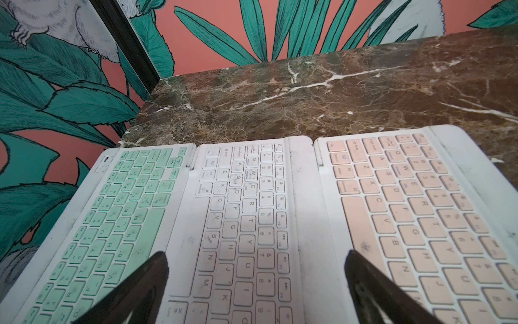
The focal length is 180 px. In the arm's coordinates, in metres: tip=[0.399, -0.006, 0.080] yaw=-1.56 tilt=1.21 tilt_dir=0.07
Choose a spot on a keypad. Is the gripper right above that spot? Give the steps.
Keypad: pixel (246, 213)
Going straight down, the gripper lands at: (268, 283)
Gap right in the image ≈ -0.018 m
Gap up in the image ≈ 0.055 m
Image right, in the arm's axes = (cos(yaw), sin(yaw)) = (cos(-1.56), sin(-1.56)) = (0.011, -1.000)
Image up, in the arm's axes = (-sin(yaw), cos(yaw)) = (1.000, 0.011)
Move = gap right × image right + gap up × image up = -0.018 × (0.011, -1.000) + 0.055 × (1.000, 0.011) = (0.055, 0.019) m
Target = tip + move = (0.399, -0.006) + (0.055, 0.019) = (0.454, 0.013) m
Distance to move = √(0.055² + 0.019²) = 0.058 m
Lined up (within 0.02 m)? 0.058 ≥ 0.02, so no
